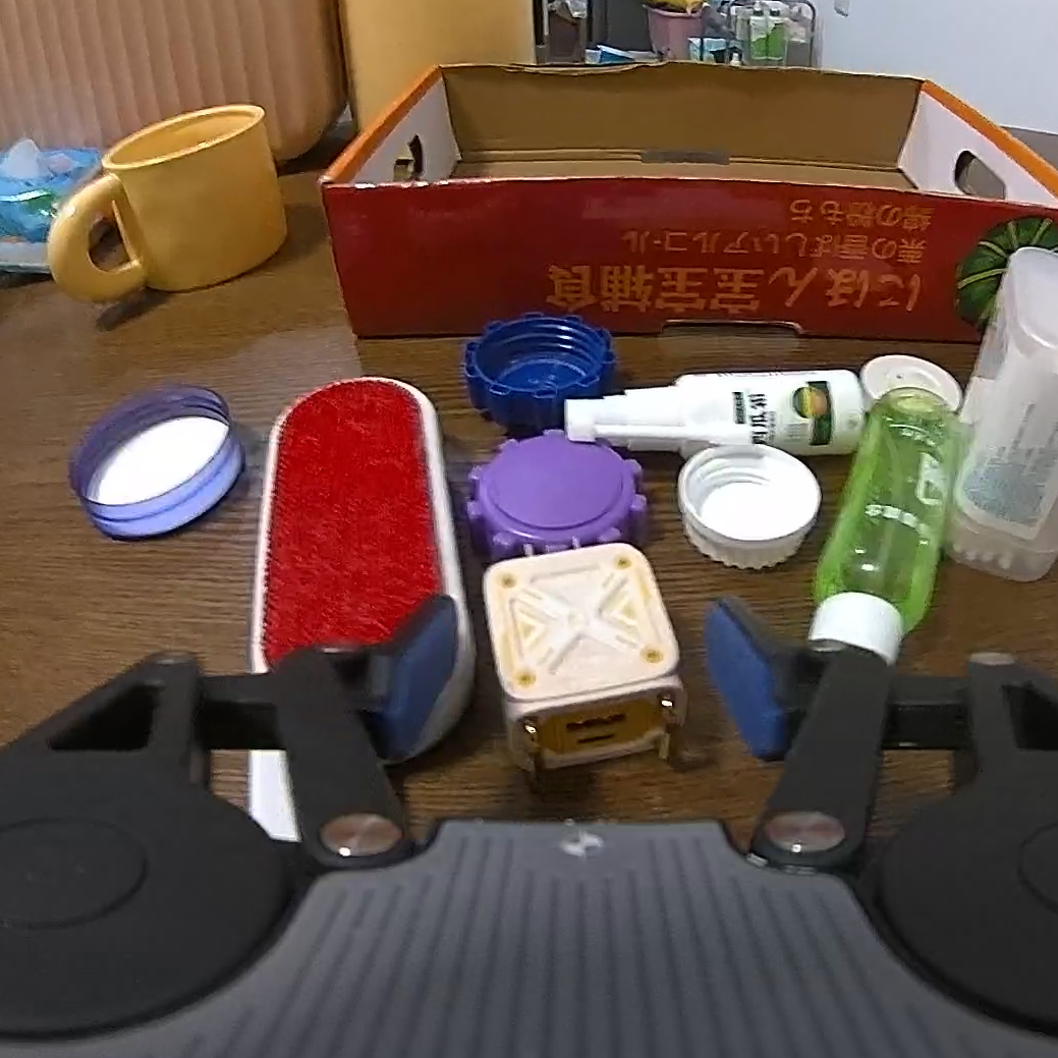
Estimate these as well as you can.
Query: If I crop a thin strip at a time from the right side, which of the yellow ceramic mug or the cream cube-shaped charger stays in the picture longer?
Result: the yellow ceramic mug
Query: Were the yellow ceramic mug swapped with the cream cube-shaped charger, would the yellow ceramic mug move toward the right side of the frame?
Result: yes
Query: In a nearest-first ordering of the cream cube-shaped charger and the yellow ceramic mug by distance from the camera, would placing the yellow ceramic mug first be correct or wrong?
Result: wrong
Query: In a camera coordinate system whose z axis points into the scene, would the yellow ceramic mug sit at a higher z than the cream cube-shaped charger?
Result: yes
Query: Should the robot plan a wider path for the yellow ceramic mug than for the cream cube-shaped charger?
Result: yes
